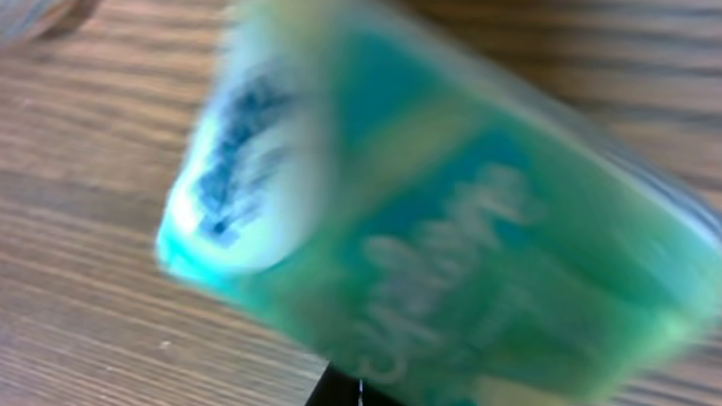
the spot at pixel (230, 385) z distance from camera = 4.9 inches
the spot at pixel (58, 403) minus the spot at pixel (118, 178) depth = 1.8 inches
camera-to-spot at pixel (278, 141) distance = 2.7 inches
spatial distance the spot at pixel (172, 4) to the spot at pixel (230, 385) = 3.9 inches
